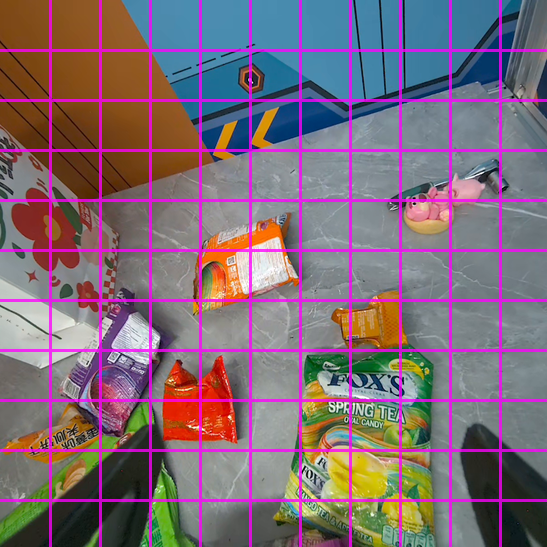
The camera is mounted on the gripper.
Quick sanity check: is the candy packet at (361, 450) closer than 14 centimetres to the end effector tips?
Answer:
No
